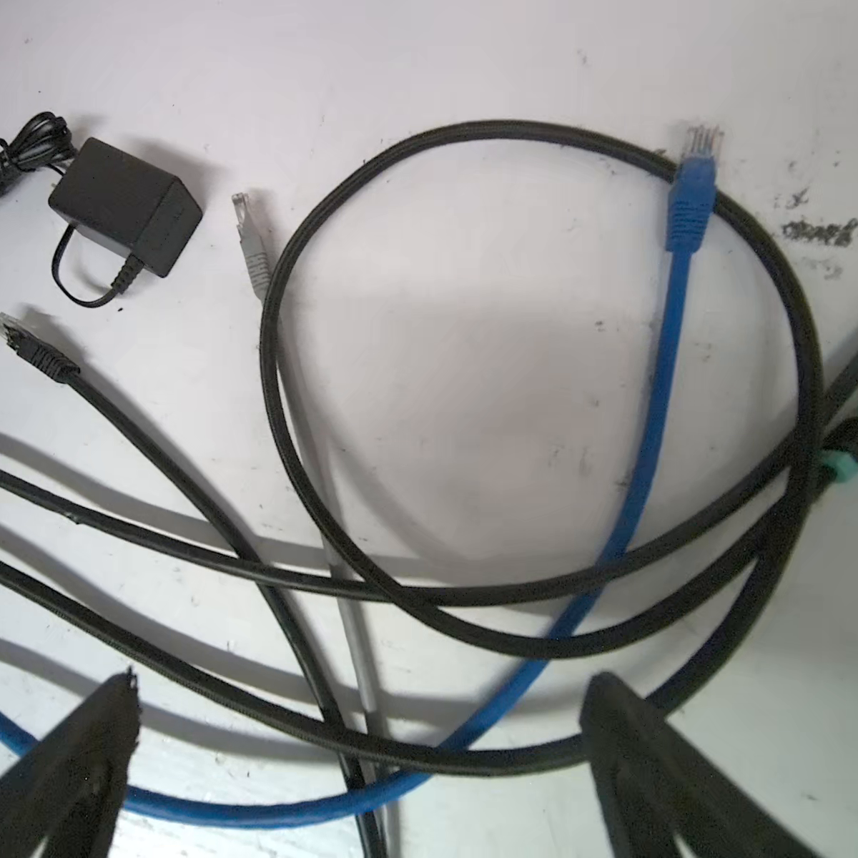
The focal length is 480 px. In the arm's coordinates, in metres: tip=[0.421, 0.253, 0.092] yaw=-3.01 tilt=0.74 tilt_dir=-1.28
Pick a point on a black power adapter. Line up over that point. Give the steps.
Black power adapter: at (119, 201)
Where the gripper would land: (390, 637)
Gap right in the picture ≈ -0.104 m
Gap up in the picture ≈ 0.158 m
Picture right, in the arm's axes = (cos(yaw), sin(yaw)) = (cos(-3.01), sin(-3.01)) = (-0.991, -0.131)
Picture up, in the arm's axes = (-sin(yaw), cos(yaw)) = (0.131, -0.991)
Move = gap right × picture right + gap up × picture up = -0.104 × (-0.991, -0.131) + 0.158 × (0.131, -0.991) = (0.124, -0.143) m
Target = tip + move = (0.421, 0.253) + (0.124, -0.143) = (0.545, 0.110) m
Length of the move = √(0.124² + (-0.143)²) = 0.189 m
Lined up before moving (within 0.02 m)? 0.189 ≥ 0.02, so no
